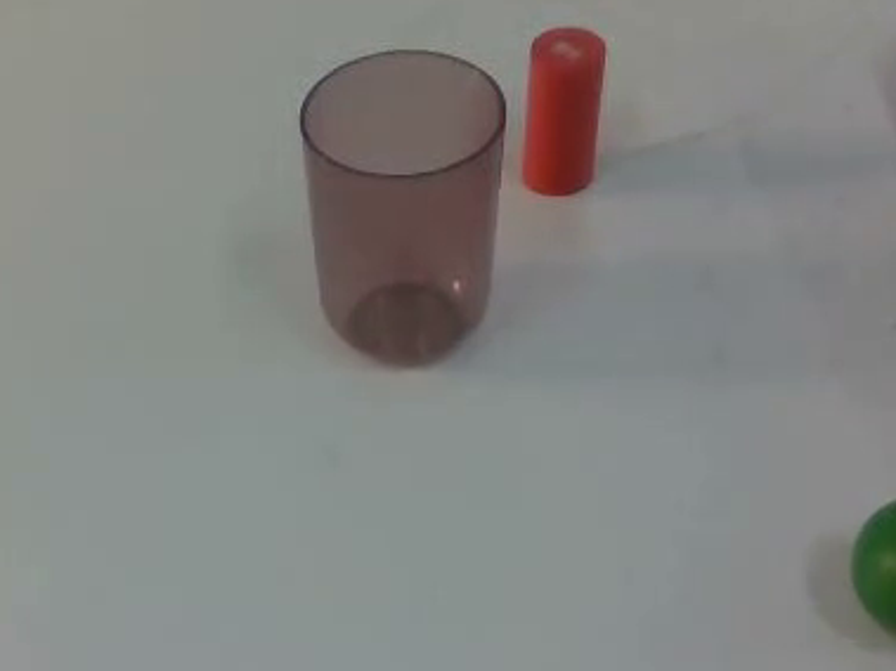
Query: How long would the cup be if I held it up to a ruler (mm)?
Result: 113
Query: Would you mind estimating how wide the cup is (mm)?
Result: 64
